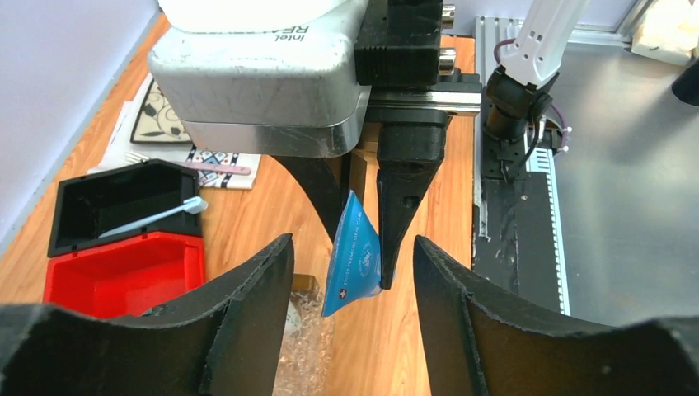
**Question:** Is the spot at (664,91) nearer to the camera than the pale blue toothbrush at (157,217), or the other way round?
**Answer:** the pale blue toothbrush at (157,217)

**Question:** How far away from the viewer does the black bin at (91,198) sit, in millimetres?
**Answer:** ~543 millimetres

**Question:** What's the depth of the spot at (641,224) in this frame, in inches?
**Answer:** ~20.8 inches

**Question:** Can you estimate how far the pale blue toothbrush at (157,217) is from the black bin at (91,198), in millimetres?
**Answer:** ~120 millimetres

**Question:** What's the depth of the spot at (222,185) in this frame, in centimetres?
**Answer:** ~58.2 centimetres

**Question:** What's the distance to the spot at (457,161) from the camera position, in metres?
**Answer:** ~0.596 metres

